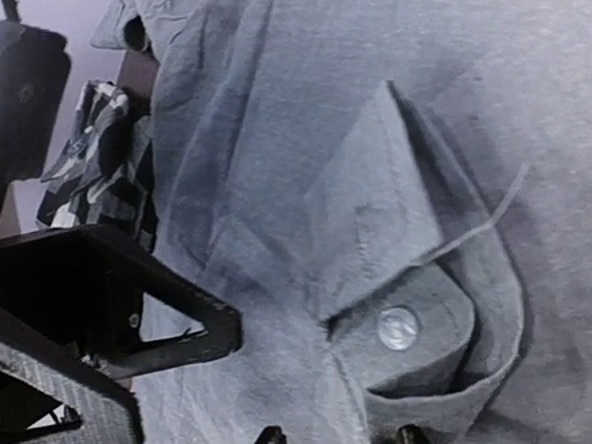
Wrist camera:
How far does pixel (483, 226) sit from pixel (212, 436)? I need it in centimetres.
17.5

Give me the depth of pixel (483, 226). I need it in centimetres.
11.1

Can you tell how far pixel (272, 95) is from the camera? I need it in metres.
0.200

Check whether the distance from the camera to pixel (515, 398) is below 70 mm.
nope

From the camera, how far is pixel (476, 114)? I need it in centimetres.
11.7

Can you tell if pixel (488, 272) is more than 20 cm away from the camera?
nope

